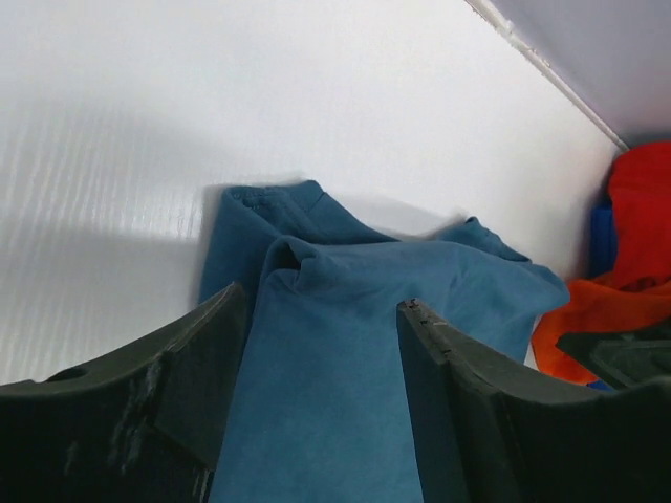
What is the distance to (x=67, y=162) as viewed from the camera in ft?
0.494

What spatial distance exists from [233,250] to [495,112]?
0.230 m

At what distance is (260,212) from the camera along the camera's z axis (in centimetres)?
19.7

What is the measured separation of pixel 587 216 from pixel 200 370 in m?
0.457

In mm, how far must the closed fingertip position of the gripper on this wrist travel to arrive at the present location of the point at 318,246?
36

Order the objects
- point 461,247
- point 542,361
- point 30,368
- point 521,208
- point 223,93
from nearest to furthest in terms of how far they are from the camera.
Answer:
1. point 30,368
2. point 223,93
3. point 461,247
4. point 521,208
5. point 542,361

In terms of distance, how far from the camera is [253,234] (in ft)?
0.632

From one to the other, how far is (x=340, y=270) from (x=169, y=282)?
2.96 inches

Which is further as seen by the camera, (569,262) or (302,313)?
(569,262)

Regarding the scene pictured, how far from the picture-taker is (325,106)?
0.707 feet

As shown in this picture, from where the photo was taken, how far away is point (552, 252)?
15.63 inches

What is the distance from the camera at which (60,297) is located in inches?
6.10

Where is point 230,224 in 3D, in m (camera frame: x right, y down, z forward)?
(-0.049, -0.014, 0.187)

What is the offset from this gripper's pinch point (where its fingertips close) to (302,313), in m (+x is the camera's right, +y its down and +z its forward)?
(-0.010, 0.008, 0.042)

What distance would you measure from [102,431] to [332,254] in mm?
126

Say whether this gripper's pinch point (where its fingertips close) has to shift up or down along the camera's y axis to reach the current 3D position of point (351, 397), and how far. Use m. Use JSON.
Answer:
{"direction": "down", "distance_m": 0.061}

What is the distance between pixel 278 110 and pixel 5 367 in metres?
0.153

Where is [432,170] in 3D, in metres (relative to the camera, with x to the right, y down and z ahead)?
(0.063, -0.058, 0.274)

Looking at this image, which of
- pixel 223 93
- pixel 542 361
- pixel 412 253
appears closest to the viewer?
pixel 223 93

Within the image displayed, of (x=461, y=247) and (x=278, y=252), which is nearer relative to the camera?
(x=278, y=252)

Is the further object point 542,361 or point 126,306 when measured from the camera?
point 542,361

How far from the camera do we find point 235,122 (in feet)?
0.615

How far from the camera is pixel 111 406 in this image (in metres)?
0.062

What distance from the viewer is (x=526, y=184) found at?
350 millimetres

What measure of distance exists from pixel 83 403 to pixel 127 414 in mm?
12

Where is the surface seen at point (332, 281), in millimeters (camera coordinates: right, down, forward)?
(-2, 11, 177)

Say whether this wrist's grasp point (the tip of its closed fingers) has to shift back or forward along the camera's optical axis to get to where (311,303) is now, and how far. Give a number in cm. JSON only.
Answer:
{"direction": "forward", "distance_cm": 4.1}
